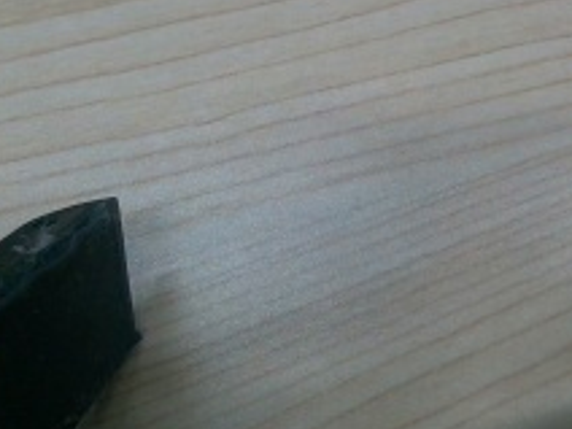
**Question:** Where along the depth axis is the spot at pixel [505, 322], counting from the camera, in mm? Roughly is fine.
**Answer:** Approx. 93 mm.

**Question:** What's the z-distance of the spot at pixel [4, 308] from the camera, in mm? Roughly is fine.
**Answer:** Approx. 65 mm.

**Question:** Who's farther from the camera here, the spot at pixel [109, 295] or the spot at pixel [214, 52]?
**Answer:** The spot at pixel [214, 52].

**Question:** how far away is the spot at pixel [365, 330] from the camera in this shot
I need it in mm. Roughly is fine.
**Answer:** Approx. 96 mm.

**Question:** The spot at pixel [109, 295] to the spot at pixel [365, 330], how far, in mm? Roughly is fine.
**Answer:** Approx. 40 mm.

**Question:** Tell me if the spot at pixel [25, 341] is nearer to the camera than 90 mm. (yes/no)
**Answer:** Yes.

